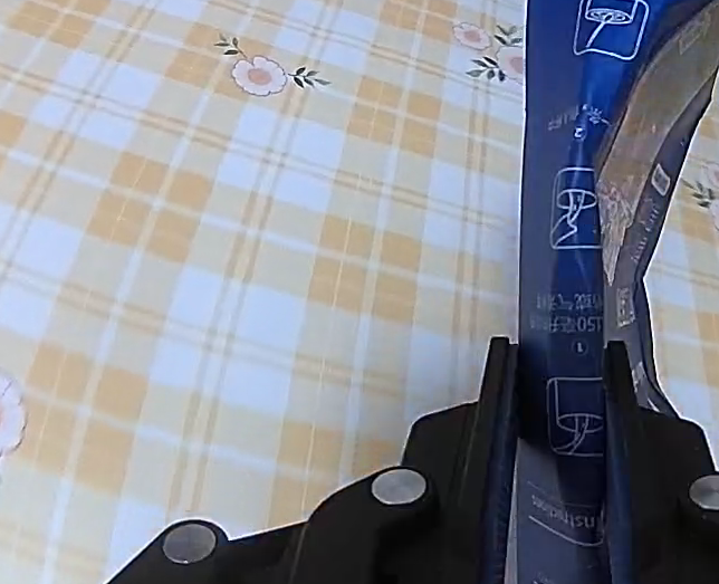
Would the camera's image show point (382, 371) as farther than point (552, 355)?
Yes

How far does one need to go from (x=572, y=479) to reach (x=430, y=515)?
0.131ft

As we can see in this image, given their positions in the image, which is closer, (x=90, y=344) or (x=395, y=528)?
(x=395, y=528)

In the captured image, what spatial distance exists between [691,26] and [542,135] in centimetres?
3.7

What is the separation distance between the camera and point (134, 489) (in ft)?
0.81

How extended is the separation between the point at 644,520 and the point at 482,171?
31.1 centimetres

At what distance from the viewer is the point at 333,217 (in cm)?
33.2

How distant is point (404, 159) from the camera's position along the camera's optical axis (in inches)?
14.22

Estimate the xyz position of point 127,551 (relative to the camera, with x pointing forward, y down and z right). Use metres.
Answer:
(0.234, 0.096, -0.091)

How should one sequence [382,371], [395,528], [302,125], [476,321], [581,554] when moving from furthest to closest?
[302,125], [476,321], [382,371], [581,554], [395,528]

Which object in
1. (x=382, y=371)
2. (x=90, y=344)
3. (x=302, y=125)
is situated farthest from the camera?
(x=302, y=125)

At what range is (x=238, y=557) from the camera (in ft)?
0.27

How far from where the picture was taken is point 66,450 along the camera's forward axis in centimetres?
24.7

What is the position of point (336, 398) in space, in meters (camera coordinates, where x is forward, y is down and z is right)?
(0.286, 0.044, -0.011)

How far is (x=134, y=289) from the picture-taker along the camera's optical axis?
0.943 ft

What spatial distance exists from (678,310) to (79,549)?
0.32m

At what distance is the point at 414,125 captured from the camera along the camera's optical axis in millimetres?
377

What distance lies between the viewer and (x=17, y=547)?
223 millimetres

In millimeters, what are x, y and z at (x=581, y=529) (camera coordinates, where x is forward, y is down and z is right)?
(110, 42, 36)

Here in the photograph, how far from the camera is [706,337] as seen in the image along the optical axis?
1.136ft

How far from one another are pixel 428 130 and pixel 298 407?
179 millimetres

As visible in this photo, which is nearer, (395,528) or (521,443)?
(395,528)

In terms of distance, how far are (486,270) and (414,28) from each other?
0.18 m
